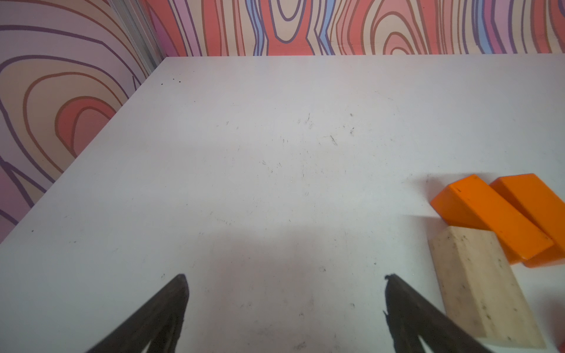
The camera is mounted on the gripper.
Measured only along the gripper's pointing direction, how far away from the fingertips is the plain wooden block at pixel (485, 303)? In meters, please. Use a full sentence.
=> Depth-wise, along the approach, the plain wooden block at pixel (485, 303) lies in front of the fingers by 0.006m.
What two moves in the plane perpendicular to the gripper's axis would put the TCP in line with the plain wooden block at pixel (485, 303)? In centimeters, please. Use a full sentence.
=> Aligning the claw with the plain wooden block at pixel (485, 303) in the end effector's frame takes 11.5cm to the right and 2.5cm down.
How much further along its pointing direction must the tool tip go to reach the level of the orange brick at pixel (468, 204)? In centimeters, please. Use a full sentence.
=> Only counting the approach direction, the orange brick at pixel (468, 204) is forward of the fingertip plane by 6.0cm.
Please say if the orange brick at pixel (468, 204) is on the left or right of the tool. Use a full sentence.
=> Relative to my fingers, the orange brick at pixel (468, 204) is on my right.
